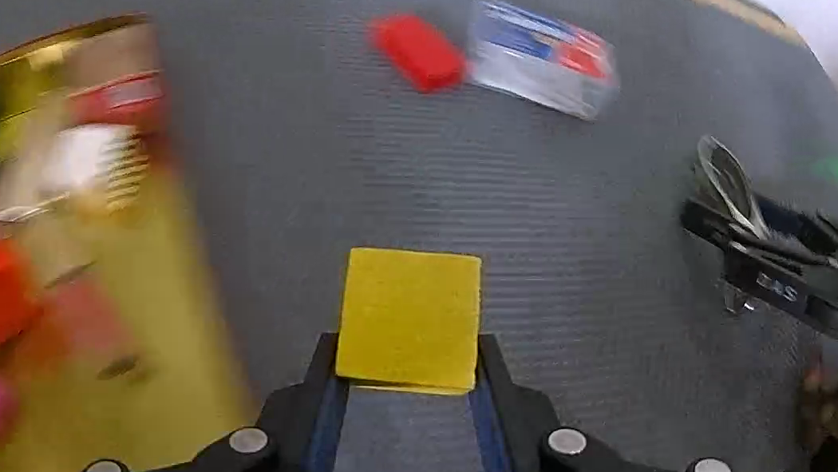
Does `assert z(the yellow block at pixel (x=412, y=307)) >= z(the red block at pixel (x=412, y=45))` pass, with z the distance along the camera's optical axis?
No.
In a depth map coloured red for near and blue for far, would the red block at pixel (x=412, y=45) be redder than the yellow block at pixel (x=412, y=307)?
No.
